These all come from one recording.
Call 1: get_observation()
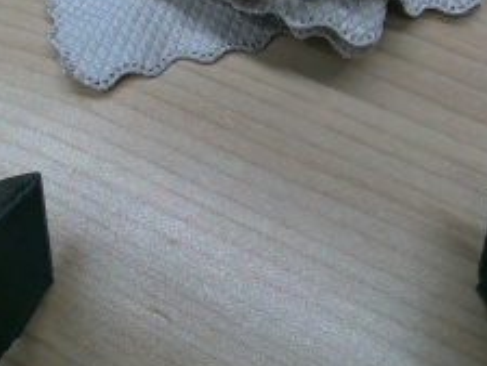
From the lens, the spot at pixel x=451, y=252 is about 4 in away.
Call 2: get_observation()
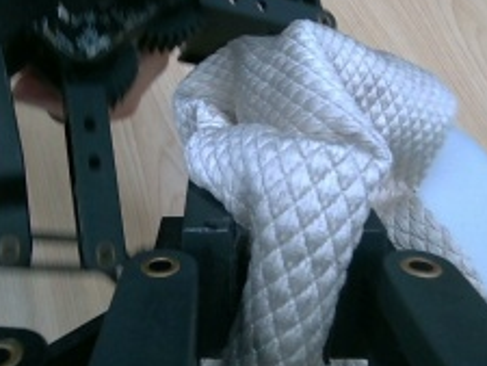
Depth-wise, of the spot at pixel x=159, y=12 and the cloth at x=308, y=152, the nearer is the cloth at x=308, y=152.
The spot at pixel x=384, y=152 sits 3 in from the camera.
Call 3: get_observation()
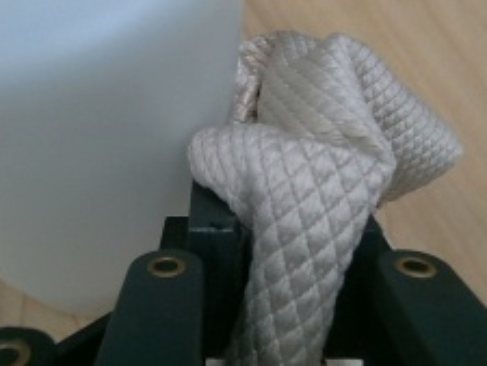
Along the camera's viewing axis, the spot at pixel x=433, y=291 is 3 in out.
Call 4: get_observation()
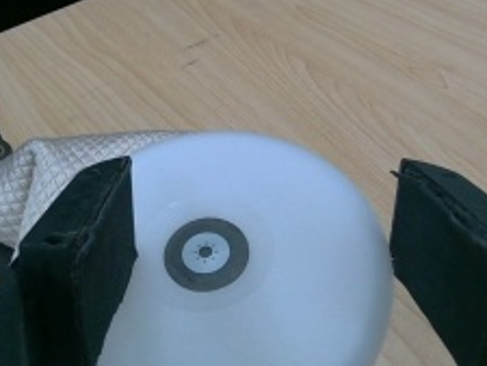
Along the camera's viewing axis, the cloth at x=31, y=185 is 5 in out.
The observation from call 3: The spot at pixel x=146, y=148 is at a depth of 3 in.
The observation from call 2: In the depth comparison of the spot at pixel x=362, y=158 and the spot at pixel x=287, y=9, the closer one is the spot at pixel x=362, y=158.
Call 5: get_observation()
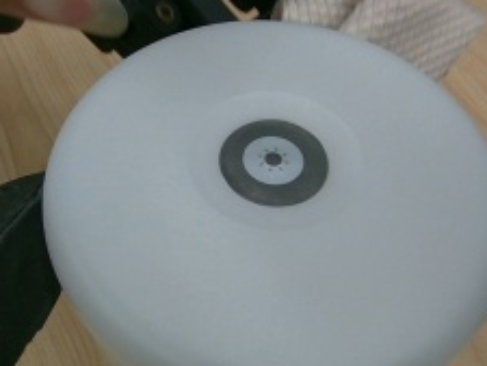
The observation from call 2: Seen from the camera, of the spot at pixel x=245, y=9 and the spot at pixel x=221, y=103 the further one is the spot at pixel x=245, y=9.
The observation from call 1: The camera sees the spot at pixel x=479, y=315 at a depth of 4 in.
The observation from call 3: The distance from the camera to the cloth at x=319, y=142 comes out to 3 in.
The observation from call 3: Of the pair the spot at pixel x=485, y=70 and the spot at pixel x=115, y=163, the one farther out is the spot at pixel x=485, y=70.
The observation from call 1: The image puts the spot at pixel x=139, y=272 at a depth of 4 in.
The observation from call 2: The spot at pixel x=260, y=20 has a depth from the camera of 6 in.
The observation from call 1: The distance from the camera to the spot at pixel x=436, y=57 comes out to 5 in.
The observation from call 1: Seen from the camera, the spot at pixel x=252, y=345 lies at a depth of 4 in.
